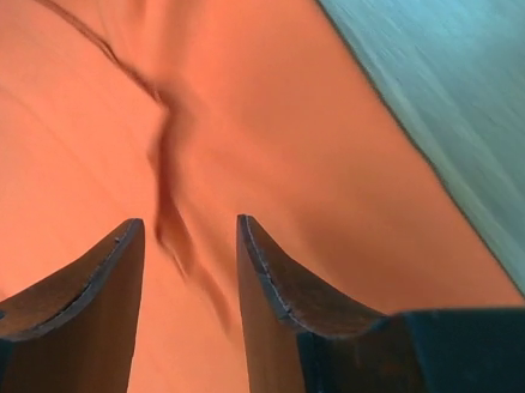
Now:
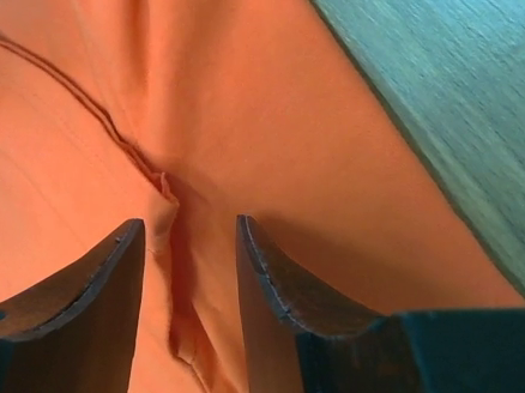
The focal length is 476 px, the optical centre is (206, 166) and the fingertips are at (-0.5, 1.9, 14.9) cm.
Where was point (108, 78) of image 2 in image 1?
[111, 11]
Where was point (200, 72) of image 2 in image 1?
[192, 5]
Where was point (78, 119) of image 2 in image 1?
[79, 50]
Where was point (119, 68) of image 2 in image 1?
out of view
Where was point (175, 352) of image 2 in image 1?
[159, 238]
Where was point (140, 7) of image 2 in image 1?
out of view
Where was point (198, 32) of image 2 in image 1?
out of view
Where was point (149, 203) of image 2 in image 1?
[144, 116]
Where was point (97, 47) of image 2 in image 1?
out of view
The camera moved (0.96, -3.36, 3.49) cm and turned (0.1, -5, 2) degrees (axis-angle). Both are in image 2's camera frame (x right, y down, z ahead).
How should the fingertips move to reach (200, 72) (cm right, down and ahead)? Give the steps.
Same point in image 1: (192, 5)
Lens distortion: small
Without the rotation = (192, 5) rotated by (-0.1, 5, -2) degrees = (228, 6)
Shift in y = 6 - 72 = -66 px
Pixels from centre = 6 - 166 = -160 px
Depth = (focal length * move down - pixels from centre * move ahead) / shift = (476 * (-3.36) - (-160) * 3.49) / (-66) = (-1599.36 - (-558.4)) / (-66) = -1040.96 / (-66) = 15.8 cm
Right of the camera = (x - centre x) * depth / focal length = (200 - 206) * 15.8 / 476 = -0.2 cm
Down from the camera = (y - centre y) * depth / focal length = (72 - 166) * 15.8 / 476 = -3.1 cm
From the fingertips = (right, down, depth) - fingertips = (-0.2, -3.1, 15.8) - (-0.5, 1.9, 14.9) = (0.3, -5.0, 0.9) cm
Between the fingers? no
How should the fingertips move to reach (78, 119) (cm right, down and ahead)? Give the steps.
Same point in image 1: (79, 50)
Lens distortion: small
Without the rotation = (79, 50) rotated by (-0.1, 5, -2) degrees = (119, 57)
Shift in y = 57 - 119 = -62 px
Pixels from centre = 57 - 166 = -109 px
Depth = (focal length * move down - pixels from centre * move ahead) / shift = (476 * (-3.36) - (-109) * 3.49) / (-62) = (-1599.36 - (-380.41)) / (-62) = -1218.95 / (-62) = 19.7 cm
Right of the camera = (x - centre x) * depth / focal length = (78 - 206) * 19.7 / 476 = -5.3 cm
Down from the camera = (y - centre y) * depth / focal length = (119 - 166) * 19.7 / 476 = -1.9 cm
From the fingertips = (right, down, depth) - fingertips = (-5.3, -1.9, 19.7) - (-0.5, 1.9, 14.9) = (-4.8, -3.8, 4.8) cm
Between the fingers? no
